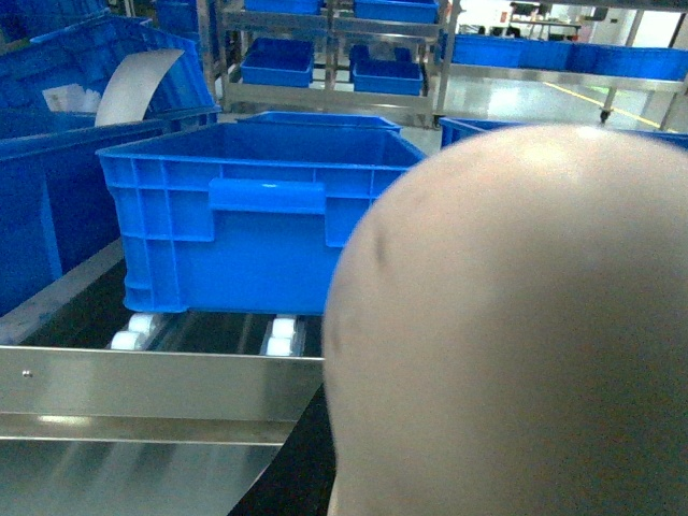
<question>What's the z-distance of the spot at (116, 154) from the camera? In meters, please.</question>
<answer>Approximately 0.371 meters</answer>
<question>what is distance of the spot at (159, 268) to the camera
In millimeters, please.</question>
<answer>Approximately 417 millimeters</answer>
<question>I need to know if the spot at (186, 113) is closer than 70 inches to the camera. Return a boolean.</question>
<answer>True</answer>
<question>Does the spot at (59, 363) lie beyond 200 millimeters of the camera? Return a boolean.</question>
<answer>True</answer>
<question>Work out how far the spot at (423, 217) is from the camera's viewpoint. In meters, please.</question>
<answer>Approximately 0.065 meters</answer>
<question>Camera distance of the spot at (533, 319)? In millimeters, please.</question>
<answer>Approximately 54 millimeters</answer>
